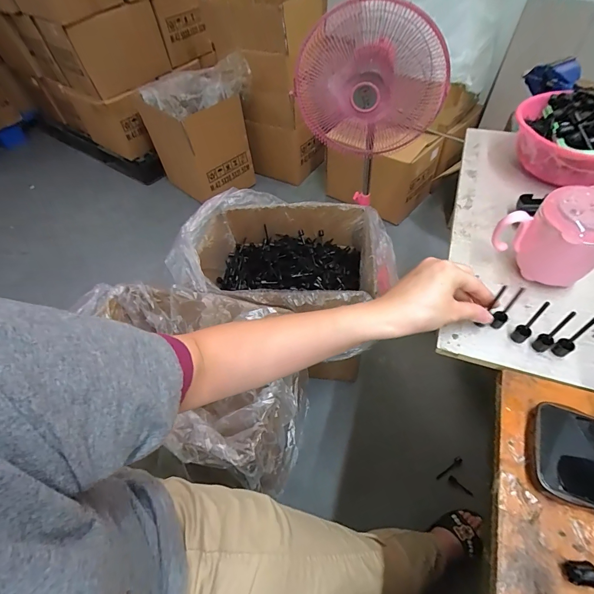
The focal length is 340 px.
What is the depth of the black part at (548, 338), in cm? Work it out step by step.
Edge pixels: (575, 311), (535, 351)
Real size ≈ 5.6 cm
Size in the image = √((575 - 535)² + (351 - 311)²) = 57 px
Depth = focal length · real size / size in the image = 340 · 5.6 / 57 = 33.4 cm
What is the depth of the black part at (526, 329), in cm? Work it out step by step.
Edge pixels: (510, 339), (549, 303)
Real size ≈ 5.4 cm
Size in the image = √((549 - 510)² + (339 - 303)²) = 53 px
Depth = focal length · real size / size in the image = 340 · 5.4 / 53 = 34.6 cm
